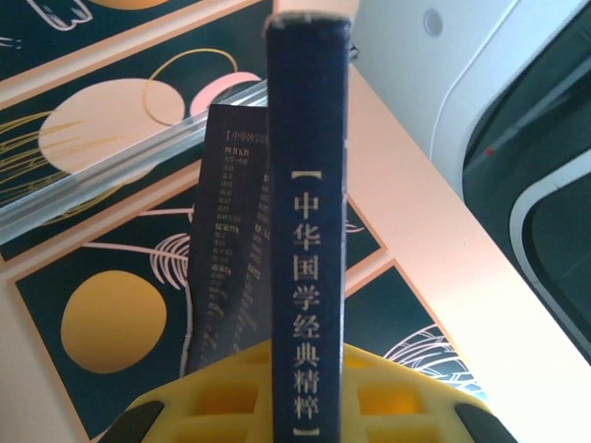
Tell me how far into the scene the spot at pixel (418, 409) sits, measured from the camera. (Unit: centimeters)

6.3

The spot at pixel (505, 74): less than 300 cm from camera?

Yes

How far back from the lens is the spot at pixel (561, 100)? (Unit: centimeters)

185.8

